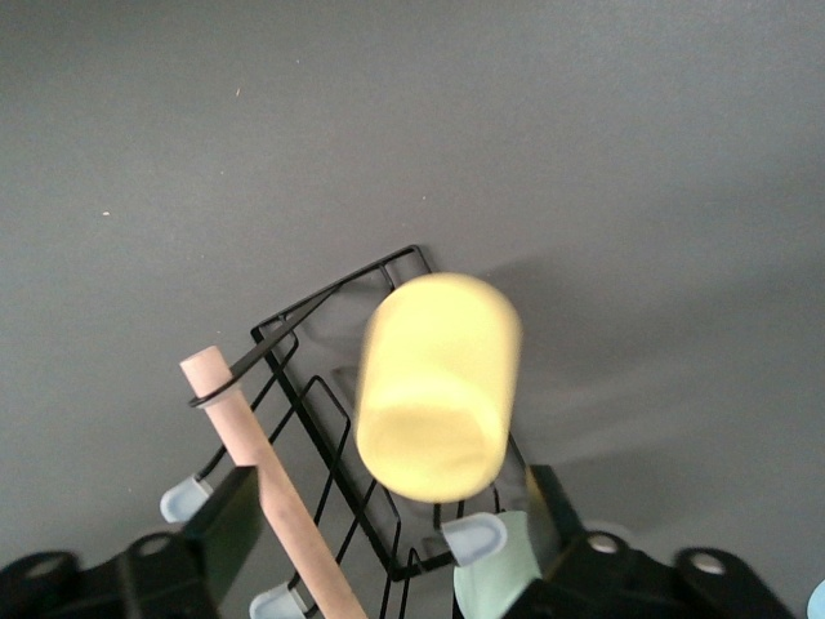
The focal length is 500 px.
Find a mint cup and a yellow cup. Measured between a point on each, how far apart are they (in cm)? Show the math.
Mint cup: at (496, 577), depth ≈ 28.3 cm
Yellow cup: at (438, 387), depth ≈ 17.6 cm
Offset across the image ≈ 13.1 cm
Depth offset = 28.3 - 17.6 = 10.7 cm
Straight-line distance = sqrt(offset across the image^2 + depth offset^2) = sqrt(13.1^2 + 10.7^2) = 16.9 cm
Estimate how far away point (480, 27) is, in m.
0.30
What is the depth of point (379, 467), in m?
0.19
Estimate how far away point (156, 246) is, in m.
0.35
